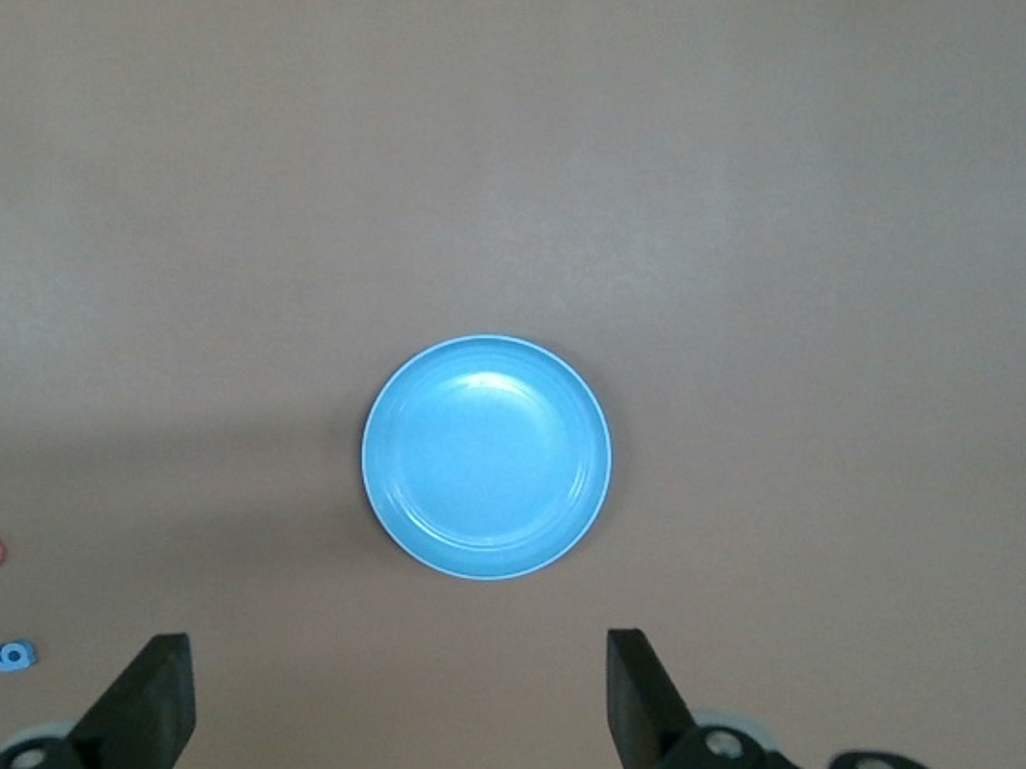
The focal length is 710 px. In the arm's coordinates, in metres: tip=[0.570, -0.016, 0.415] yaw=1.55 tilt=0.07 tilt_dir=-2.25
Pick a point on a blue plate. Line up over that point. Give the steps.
Blue plate: at (486, 437)
Where the gripper would land: (459, 421)
Error right in the image ≈ 0.022 m
Error up in the image ≈ -0.014 m
Image right, in the arm's axes = (cos(yaw), sin(yaw)) = (cos(1.55), sin(1.55)) = (0.021, 1.000)
Image up, in the arm's axes = (-sin(yaw), cos(yaw)) = (-1.000, 0.021)
Move = error right × image right + error up × image up = 0.022 × (0.021, 1.000) + (-0.014) × (-1.000, 0.021) = (0.014, 0.022) m
Target = tip + move = (0.570, -0.016) + (0.014, 0.022) = (0.584, 0.006) m
Length of the move = √(0.014² + 0.022²) = 0.026 m
Lined up before moving (within 0.02 m)? 0.026 ≥ 0.02, so no
